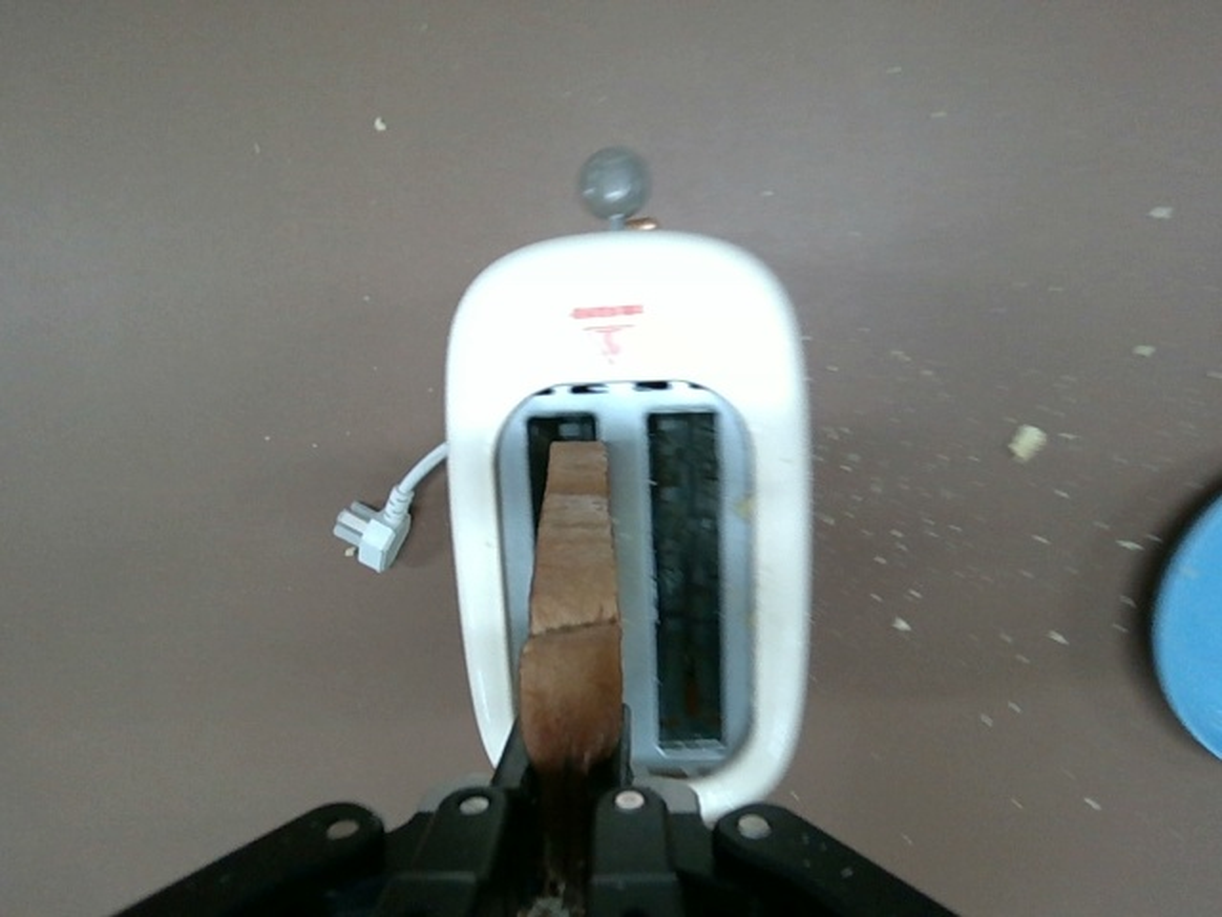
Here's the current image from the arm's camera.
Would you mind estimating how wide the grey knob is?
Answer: 0.026 metres
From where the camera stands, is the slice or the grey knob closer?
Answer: The slice
